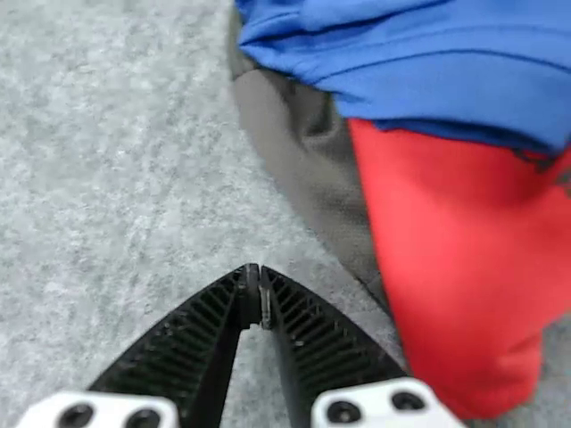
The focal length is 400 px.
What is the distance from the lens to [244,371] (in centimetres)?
13.4

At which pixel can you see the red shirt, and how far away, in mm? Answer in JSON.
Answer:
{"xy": [455, 267], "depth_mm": 104}

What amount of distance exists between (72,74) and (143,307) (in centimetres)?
9.4

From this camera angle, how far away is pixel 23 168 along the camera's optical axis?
0.152 m

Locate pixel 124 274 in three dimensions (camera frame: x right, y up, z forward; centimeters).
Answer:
(-5.3, -2.3, 14.3)

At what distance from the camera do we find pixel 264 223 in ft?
0.468

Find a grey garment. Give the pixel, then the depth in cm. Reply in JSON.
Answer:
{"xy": [303, 168], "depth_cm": 13.8}

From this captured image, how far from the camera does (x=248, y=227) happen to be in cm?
14.3

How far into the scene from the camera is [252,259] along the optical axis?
0.462ft

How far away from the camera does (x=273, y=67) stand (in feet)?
0.425

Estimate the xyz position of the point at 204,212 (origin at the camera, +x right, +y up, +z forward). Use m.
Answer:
(-0.025, -0.001, 0.145)

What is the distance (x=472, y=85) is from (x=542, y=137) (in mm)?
18

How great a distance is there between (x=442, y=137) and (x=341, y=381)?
65mm

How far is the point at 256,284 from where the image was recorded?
0.403ft

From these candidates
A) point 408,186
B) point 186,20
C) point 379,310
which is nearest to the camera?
point 408,186

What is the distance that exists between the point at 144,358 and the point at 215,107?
0.095 metres

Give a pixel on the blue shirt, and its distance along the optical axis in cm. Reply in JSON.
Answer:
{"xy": [428, 62], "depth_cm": 9.6}

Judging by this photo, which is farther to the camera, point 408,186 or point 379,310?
point 379,310

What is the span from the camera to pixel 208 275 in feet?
0.463

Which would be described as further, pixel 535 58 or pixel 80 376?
pixel 80 376
